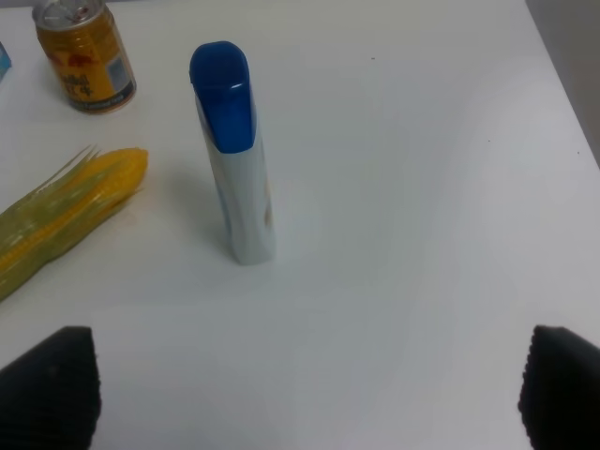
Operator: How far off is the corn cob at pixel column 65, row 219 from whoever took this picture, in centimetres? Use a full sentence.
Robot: The corn cob at pixel column 65, row 219 sits 42.1cm from the camera.
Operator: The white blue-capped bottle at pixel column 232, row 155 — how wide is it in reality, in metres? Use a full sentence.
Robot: The physical width of the white blue-capped bottle at pixel column 232, row 155 comes out to 0.031m.
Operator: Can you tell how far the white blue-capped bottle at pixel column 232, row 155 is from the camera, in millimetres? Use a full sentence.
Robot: The distance between the lens and the white blue-capped bottle at pixel column 232, row 155 is 327mm.
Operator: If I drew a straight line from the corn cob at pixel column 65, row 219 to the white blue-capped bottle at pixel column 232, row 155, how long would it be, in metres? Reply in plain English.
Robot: Straight-line distance, the corn cob at pixel column 65, row 219 to the white blue-capped bottle at pixel column 232, row 155: 0.168m.
